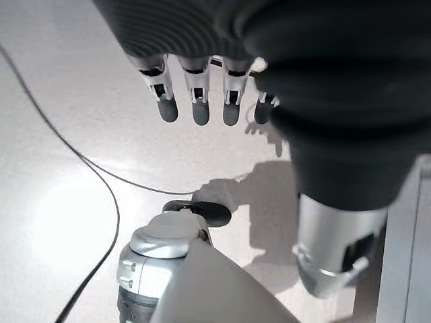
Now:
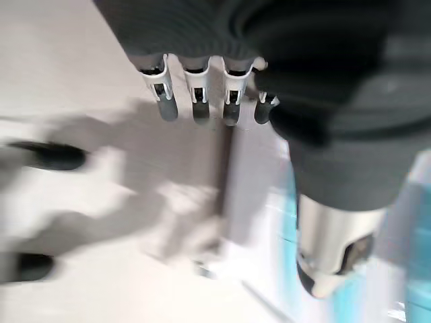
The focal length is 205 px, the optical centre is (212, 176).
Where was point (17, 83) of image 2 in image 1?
[180, 156]
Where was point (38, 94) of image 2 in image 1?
[192, 163]
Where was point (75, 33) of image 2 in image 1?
[221, 110]
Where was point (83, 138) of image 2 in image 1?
[223, 198]
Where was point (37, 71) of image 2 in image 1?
[193, 145]
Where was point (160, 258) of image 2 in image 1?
out of view
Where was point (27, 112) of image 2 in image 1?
[184, 178]
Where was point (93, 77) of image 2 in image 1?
[233, 143]
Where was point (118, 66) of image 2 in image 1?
[253, 130]
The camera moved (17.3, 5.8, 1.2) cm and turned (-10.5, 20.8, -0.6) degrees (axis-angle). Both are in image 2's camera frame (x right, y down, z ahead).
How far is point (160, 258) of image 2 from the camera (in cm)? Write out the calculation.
Same point in image 1: out of view, so can't triangulate
Depth ~ 73.8 cm
